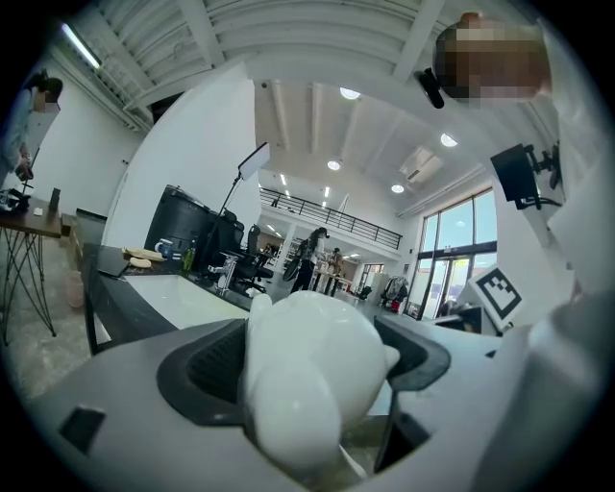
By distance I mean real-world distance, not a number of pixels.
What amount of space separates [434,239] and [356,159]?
4800 mm

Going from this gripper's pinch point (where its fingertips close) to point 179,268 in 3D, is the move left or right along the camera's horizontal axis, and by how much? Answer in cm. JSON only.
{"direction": "left", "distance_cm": 66.1}

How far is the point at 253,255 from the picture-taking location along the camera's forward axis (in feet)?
7.590

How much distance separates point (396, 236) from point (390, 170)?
312.3 cm

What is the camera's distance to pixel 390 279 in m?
5.915

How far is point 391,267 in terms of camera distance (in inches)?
259.77

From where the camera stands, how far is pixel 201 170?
1487mm

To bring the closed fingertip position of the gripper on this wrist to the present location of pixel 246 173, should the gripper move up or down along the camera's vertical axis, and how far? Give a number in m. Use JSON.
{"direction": "up", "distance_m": 0.801}

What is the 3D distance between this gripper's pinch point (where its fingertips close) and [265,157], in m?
1.711

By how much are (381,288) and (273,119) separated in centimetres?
889.2

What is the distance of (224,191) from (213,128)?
42.39 inches

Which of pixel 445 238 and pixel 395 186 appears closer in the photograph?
pixel 445 238

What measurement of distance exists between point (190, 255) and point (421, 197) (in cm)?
736.4

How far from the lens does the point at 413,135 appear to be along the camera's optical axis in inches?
142.25

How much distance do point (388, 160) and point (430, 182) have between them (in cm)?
193.1

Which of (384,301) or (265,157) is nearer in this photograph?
(265,157)

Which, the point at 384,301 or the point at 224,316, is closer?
the point at 224,316

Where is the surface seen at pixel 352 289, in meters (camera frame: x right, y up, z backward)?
(2.251, -2.315, -7.383)

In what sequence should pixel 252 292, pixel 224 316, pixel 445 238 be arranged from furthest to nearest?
pixel 445 238 > pixel 252 292 > pixel 224 316

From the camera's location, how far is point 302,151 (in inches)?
265.28

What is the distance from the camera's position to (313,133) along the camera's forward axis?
17.652 ft

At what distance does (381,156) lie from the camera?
5126 mm

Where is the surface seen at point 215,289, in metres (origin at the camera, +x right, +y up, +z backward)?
(-0.428, -0.198, -0.579)

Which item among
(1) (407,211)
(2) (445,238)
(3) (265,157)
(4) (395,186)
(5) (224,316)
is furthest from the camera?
(1) (407,211)

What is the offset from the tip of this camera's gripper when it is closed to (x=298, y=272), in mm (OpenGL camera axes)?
(-209, -406, -2400)

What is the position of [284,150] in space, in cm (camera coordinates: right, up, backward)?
(-132.2, 510.5, -683.1)

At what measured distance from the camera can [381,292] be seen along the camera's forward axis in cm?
611.9
